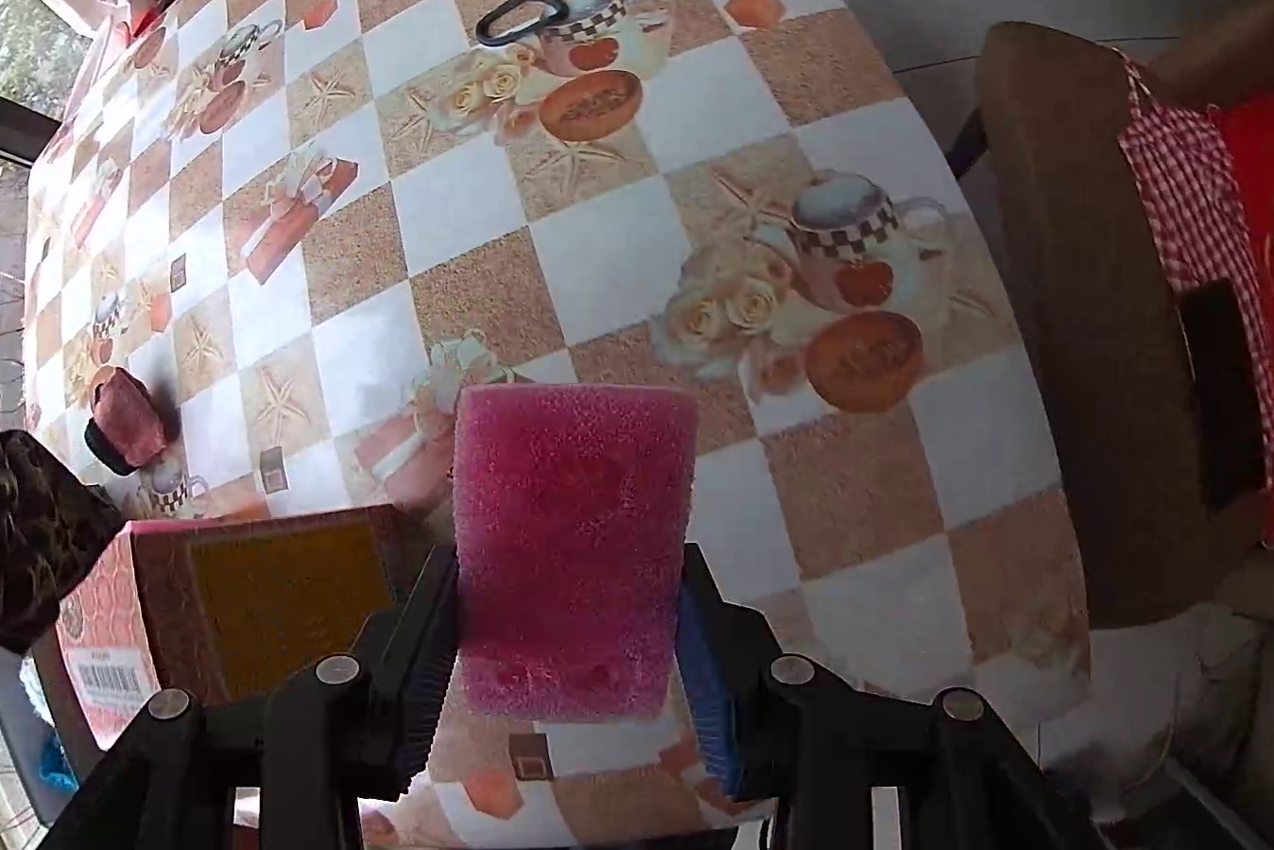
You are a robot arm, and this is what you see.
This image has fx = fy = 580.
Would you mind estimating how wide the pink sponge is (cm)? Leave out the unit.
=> 4.2
